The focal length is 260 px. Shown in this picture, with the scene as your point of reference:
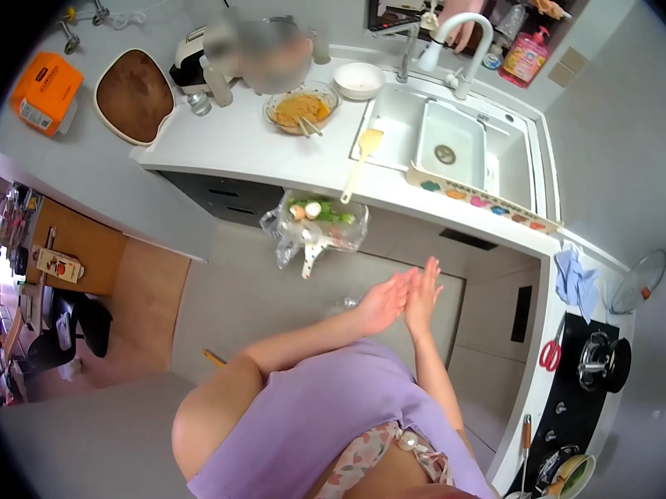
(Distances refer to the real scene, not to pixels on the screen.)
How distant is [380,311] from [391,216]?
0.883 m

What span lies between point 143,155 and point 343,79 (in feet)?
2.448

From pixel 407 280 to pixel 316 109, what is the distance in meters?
0.551

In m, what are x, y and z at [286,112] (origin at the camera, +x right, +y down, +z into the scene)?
(-0.140, -0.392, 0.651)

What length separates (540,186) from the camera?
2.055 ft

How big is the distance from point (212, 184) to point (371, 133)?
59.7 centimetres

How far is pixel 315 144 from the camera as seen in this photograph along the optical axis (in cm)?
66.8

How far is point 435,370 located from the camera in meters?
0.399

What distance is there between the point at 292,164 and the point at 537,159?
0.827 metres

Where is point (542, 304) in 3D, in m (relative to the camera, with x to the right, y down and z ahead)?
(0.611, 0.153, 0.551)

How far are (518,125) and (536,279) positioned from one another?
0.574 metres

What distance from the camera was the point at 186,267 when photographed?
1397 millimetres

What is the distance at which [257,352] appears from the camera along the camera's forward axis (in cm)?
37.6

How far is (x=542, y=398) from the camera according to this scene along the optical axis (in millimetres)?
464

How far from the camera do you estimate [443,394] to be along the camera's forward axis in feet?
1.222

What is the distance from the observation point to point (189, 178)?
838 millimetres

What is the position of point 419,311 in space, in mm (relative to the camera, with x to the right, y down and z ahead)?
(157, 114, 440)

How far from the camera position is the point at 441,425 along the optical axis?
0.250m
